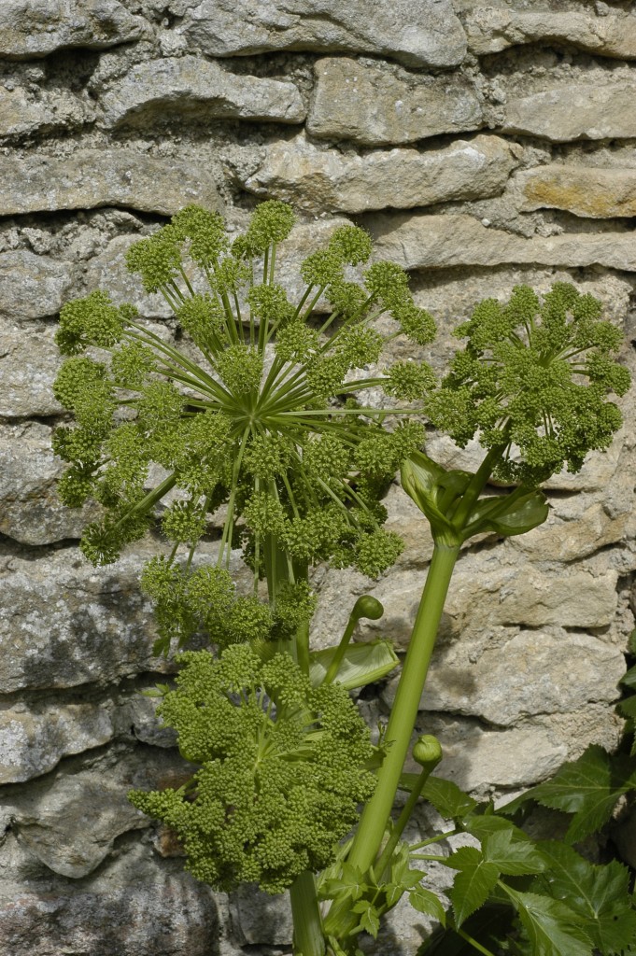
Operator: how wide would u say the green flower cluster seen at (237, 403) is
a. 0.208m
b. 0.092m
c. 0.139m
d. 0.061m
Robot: a. 0.208m
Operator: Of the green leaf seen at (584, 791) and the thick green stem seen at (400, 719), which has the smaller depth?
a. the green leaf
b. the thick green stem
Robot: b. the thick green stem
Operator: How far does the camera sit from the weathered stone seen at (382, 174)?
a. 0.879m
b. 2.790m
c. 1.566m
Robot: a. 0.879m
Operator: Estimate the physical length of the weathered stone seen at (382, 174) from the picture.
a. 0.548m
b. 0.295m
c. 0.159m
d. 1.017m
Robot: c. 0.159m
